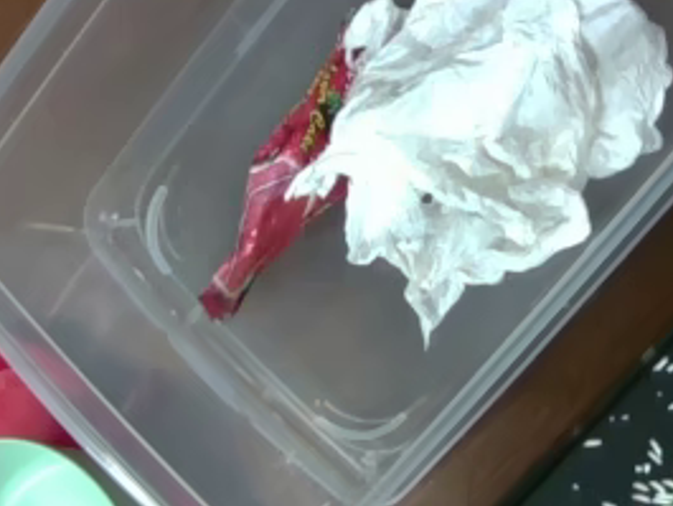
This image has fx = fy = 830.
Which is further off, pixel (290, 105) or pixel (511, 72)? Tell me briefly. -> Farther: pixel (290, 105)
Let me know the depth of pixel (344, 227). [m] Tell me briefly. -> Depth: 0.34 meters.
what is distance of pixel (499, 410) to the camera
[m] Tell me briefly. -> Depth: 0.32 meters.
